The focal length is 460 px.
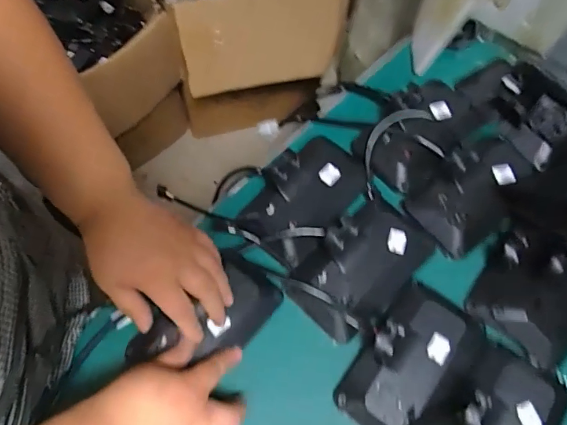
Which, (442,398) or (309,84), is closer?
(442,398)

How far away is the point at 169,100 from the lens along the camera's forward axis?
1341mm

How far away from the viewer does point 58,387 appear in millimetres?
457

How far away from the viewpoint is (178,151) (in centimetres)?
153.0

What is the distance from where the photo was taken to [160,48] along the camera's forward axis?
116.0cm

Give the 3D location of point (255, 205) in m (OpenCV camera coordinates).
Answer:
(-0.034, -0.008, 0.543)

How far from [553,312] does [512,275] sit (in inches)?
2.20

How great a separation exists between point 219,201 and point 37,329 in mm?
258

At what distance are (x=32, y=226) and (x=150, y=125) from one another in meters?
0.872

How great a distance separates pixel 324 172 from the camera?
1.760 feet

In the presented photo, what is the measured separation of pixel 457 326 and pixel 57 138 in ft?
1.341

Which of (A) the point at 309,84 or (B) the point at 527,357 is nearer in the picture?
(B) the point at 527,357

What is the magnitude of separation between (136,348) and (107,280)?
0.368 feet

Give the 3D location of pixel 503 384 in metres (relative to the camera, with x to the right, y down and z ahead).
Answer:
(0.210, 0.164, 0.458)

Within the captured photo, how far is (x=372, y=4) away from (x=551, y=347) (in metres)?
0.696

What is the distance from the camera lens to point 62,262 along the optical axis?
0.470 meters

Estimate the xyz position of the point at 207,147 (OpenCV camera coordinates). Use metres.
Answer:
(-0.257, -0.218, 1.528)

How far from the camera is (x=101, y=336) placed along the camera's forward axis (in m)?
0.475

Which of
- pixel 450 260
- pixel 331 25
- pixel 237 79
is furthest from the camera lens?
pixel 237 79

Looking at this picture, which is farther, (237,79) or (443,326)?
(237,79)

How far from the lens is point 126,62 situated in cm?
118.0

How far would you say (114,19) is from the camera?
1170 millimetres

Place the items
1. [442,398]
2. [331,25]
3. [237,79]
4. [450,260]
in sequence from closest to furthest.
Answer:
[442,398], [450,260], [331,25], [237,79]
